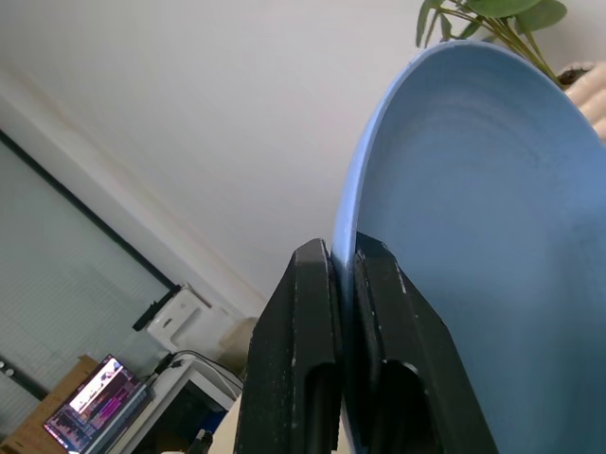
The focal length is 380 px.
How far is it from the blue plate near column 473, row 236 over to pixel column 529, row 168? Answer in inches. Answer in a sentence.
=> My estimate is 2.3 inches.
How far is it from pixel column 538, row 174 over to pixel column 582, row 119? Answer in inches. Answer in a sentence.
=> My estimate is 1.3 inches.
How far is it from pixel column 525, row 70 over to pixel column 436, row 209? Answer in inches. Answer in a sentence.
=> My estimate is 3.1 inches.
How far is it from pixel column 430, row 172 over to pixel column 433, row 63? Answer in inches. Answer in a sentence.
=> My estimate is 1.4 inches.
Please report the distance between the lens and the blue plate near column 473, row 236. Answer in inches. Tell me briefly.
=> Close to 5.7 inches.
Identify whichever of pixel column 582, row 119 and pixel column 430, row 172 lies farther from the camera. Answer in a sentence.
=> Pixel column 582, row 119, it's more distant.
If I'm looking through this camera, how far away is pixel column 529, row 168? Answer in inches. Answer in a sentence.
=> Its depth is about 6.8 inches.
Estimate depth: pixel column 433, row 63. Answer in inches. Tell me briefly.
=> Estimated at 4.9 inches.
